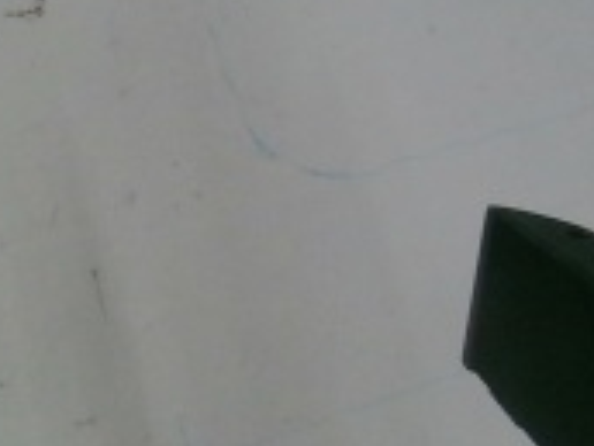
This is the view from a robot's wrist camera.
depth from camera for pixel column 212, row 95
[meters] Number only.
0.256
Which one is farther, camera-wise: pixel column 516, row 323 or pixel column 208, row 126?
pixel column 208, row 126
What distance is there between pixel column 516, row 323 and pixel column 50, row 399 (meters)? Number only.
0.158
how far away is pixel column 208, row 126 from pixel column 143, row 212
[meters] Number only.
0.038
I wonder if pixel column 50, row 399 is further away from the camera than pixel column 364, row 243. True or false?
false
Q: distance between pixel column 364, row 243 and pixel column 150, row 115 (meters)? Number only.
0.083
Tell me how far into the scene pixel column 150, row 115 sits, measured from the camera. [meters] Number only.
0.247
